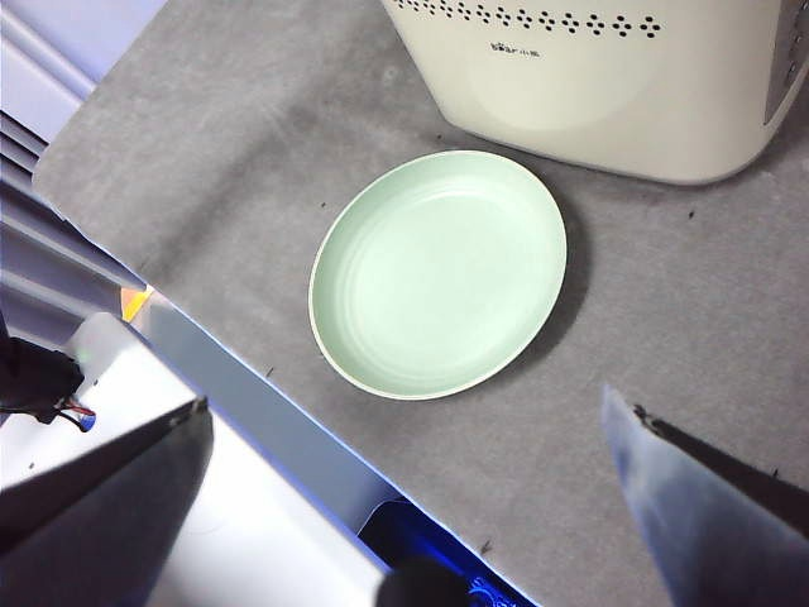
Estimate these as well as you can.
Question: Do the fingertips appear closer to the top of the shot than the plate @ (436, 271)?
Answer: No

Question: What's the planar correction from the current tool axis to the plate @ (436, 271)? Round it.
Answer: 0.02m right, then 0.06m down

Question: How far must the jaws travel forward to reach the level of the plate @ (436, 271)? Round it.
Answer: 0.29m

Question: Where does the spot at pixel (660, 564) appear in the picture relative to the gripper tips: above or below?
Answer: Below

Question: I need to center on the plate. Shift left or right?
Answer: Right

